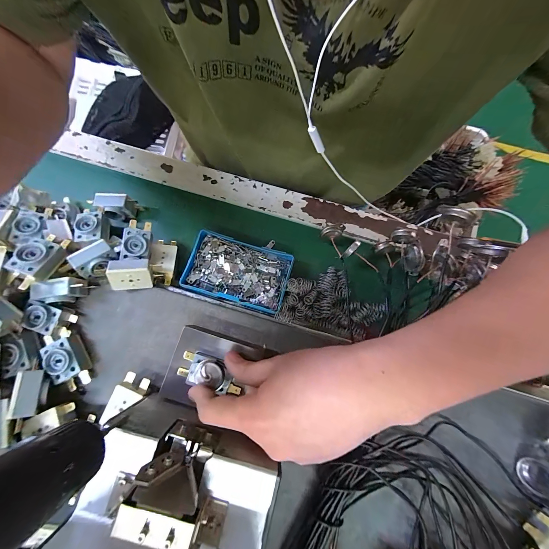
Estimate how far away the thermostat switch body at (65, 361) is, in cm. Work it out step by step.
Edge pixels: (42, 369), (86, 349)
True size ~ 4.7 cm
Size in pixels = sqrt((86 - 42)**2 + (369 - 349)**2) = 48 px
Focal length ~ 250 px
Distance = focal length * true size / size in pixels = 250 * 4.7 / 48 = 24.5 cm
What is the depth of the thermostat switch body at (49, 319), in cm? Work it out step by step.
Edge pixels: (26, 307), (76, 322)
True size ~ 5.2 cm
Size in pixels = sqrt((76 - 26)**2 + (322 - 307)**2) = 52 px
Distance = focal length * true size / size in pixels = 250 * 5.2 / 52 = 25.0 cm
